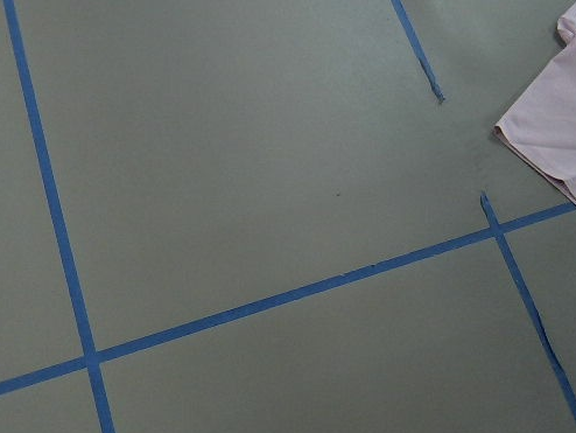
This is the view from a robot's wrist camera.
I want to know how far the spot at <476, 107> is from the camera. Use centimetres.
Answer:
58.6 centimetres
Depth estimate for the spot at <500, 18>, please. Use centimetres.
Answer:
62.5 centimetres
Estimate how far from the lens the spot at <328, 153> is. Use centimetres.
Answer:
54.6 centimetres
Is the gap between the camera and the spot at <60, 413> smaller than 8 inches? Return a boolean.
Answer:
false
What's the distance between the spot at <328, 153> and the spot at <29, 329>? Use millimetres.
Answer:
319 millimetres
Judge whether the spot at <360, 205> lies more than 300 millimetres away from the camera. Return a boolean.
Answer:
true
